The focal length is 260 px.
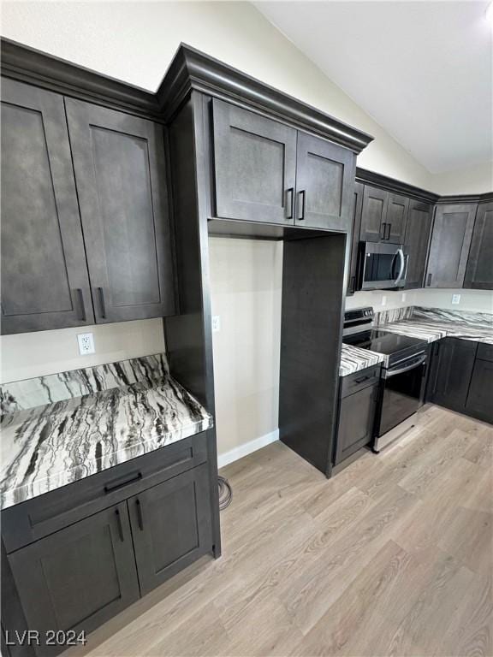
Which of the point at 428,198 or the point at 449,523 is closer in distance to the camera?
the point at 449,523

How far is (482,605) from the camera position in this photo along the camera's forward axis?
1.35 m

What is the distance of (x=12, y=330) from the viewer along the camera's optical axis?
1071 millimetres

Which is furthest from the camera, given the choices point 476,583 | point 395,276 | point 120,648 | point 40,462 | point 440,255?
point 440,255

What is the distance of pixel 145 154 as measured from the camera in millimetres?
1234

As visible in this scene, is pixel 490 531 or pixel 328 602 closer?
pixel 328 602

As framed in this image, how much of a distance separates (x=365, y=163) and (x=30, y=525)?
133 inches

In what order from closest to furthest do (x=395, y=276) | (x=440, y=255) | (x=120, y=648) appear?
(x=120, y=648), (x=395, y=276), (x=440, y=255)

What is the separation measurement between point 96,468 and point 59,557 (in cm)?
38

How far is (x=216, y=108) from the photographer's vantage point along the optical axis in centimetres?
108

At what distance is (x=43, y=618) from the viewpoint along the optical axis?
1.04 metres

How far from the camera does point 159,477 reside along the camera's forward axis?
3.92 ft

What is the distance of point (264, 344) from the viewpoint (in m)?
2.29

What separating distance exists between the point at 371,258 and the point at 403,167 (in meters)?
1.48

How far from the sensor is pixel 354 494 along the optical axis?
6.52 ft

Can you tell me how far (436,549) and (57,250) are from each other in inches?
104

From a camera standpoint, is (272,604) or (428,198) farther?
(428,198)

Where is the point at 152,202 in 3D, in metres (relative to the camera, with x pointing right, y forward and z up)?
(-0.46, 1.28, 0.62)

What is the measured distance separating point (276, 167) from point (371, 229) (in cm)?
140

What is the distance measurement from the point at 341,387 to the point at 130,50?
2353 millimetres

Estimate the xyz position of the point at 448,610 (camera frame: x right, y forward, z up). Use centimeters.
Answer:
(102, 133, -143)

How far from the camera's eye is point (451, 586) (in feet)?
4.68

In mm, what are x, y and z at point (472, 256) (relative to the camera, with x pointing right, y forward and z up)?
(2482, 2879, 793)
